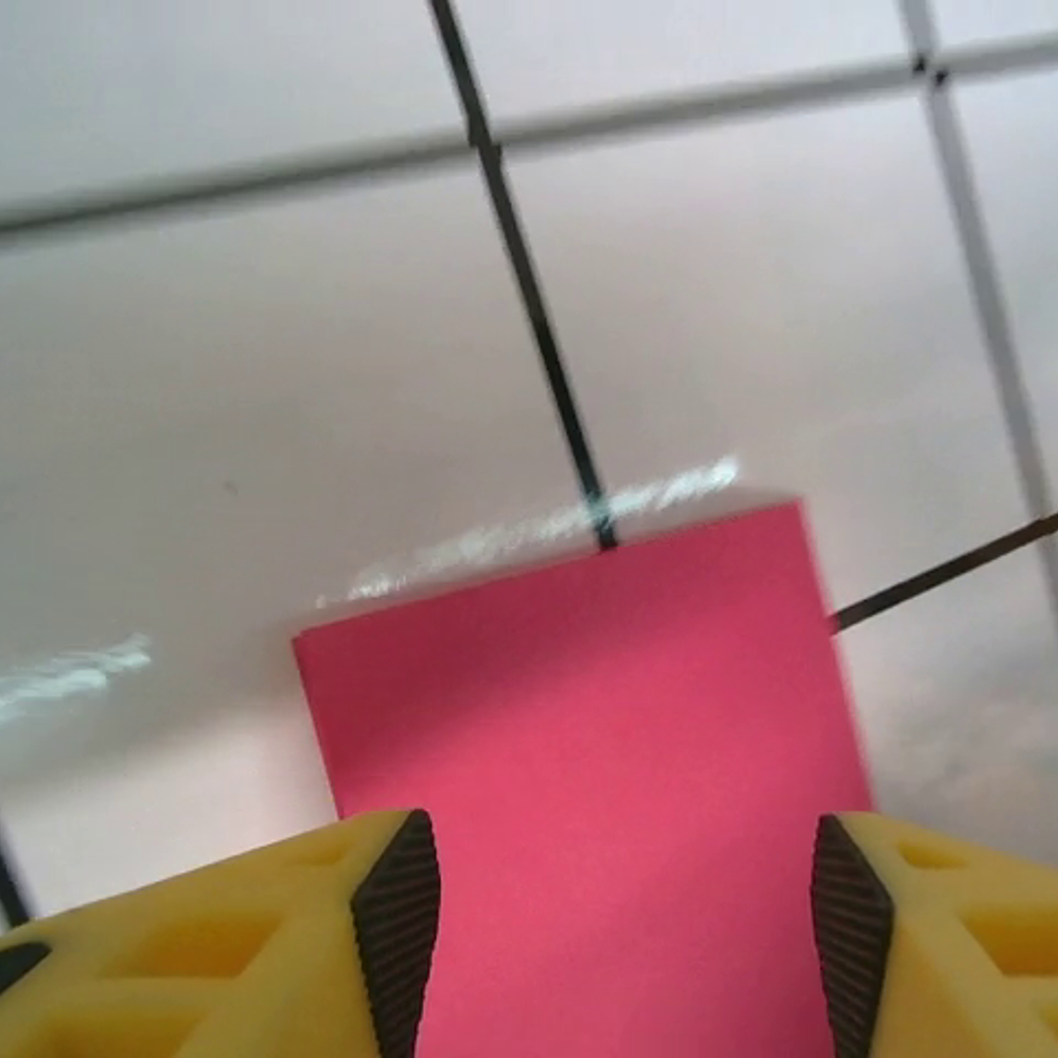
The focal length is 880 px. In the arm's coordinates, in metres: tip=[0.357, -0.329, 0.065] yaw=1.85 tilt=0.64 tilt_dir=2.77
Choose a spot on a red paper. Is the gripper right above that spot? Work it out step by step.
Red paper: at (620, 726)
Spot straight below the gripper: (487, 751)
Offset right in the picture ~ 0.024 m
Offset up in the picture ~ 0.003 m
Picture right, in the arm's axes = (cos(yaw), sin(yaw)) = (cos(1.85), sin(1.85)) = (-0.276, 0.961)
Picture up, in the arm's axes = (-sin(yaw), cos(yaw)) = (-0.961, -0.276)
Move = offset right * picture right + offset up * picture up = 0.024 * (-0.276, 0.961) + 0.003 * (-0.961, -0.276) = (-0.010, 0.022) m
Goal = tip + move = (0.357, -0.329) + (-0.010, 0.022) = (0.347, -0.307) m
Distance to move = sqrt((-0.010)**2 + 0.022**2) = 0.024 m
Lined up (within 0.02 m)? 0.024 >= 0.02, so no
